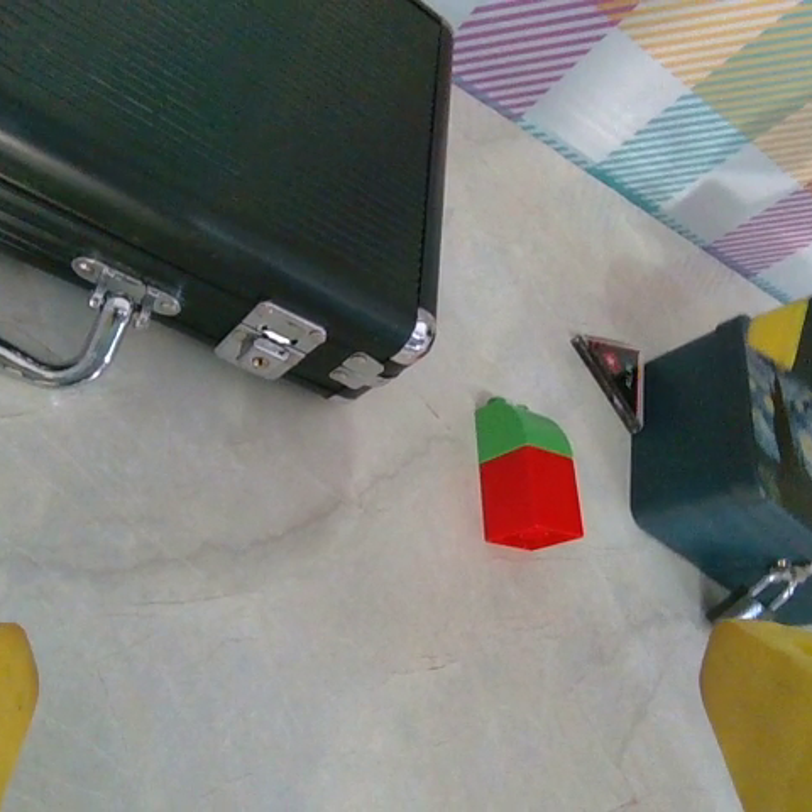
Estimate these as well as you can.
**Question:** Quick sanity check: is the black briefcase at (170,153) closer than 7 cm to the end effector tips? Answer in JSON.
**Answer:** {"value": false}

